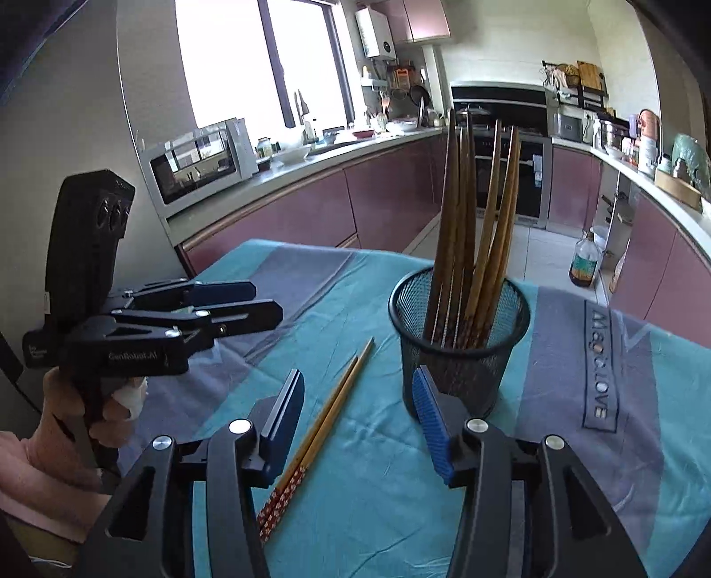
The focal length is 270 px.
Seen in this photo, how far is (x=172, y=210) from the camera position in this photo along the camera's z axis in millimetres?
676

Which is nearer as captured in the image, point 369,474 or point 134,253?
point 369,474

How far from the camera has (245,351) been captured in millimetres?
295

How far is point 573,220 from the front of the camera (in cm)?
158.7

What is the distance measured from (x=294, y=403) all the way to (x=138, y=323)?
0.093 meters

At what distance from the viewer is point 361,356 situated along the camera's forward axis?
25.5 centimetres

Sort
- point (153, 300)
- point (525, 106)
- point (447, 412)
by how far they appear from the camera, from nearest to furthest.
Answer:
point (447, 412) → point (153, 300) → point (525, 106)

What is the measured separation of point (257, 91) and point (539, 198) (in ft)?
7.045

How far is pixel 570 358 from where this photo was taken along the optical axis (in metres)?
0.200

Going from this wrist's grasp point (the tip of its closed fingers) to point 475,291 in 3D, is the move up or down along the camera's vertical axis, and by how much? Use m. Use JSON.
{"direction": "up", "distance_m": 0.048}

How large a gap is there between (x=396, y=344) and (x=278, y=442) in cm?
19.8

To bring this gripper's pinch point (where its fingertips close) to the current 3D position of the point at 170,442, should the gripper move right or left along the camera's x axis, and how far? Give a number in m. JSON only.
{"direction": "left", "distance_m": 0.058}

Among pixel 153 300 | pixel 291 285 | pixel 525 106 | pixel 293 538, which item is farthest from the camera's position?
pixel 525 106

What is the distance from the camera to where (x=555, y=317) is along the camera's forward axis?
0.239m

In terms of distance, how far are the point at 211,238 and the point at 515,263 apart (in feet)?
5.469

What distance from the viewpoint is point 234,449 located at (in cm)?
6.4

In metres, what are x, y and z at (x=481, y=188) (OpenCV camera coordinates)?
(1.023, -0.990, 1.939)

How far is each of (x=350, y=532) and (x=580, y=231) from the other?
243.4 centimetres

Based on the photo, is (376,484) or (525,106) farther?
(525,106)

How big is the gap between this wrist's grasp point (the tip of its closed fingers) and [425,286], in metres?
0.095

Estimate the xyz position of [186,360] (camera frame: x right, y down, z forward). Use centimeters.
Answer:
(-7.6, 2.4, 10.3)

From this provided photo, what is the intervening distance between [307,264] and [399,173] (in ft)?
4.211

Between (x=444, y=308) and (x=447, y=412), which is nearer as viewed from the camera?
(x=447, y=412)

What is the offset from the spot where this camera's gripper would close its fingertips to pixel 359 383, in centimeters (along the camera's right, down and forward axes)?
(0.1, 3.1, 10.9)

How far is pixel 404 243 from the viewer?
5.476 ft

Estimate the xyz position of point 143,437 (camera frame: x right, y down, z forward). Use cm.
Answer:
(-23.8, 14.4, 20.7)

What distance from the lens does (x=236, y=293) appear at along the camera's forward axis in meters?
0.202
